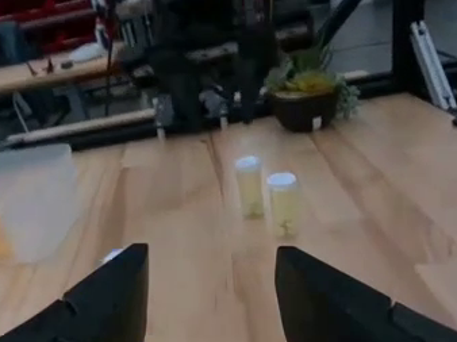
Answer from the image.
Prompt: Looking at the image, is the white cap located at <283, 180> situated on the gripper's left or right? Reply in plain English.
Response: To reach the white cap located at <283, 180>, the hand has to go right.

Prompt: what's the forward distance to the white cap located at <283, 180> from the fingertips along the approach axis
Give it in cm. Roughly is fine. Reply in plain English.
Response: In the gripper's forward direction, the gap from the tips to the white cap located at <283, 180> measures 28 cm.

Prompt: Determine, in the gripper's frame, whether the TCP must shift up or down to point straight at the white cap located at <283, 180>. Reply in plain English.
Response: For pointing at the white cap located at <283, 180>, the required vertical shift in gripper coordinates is down.

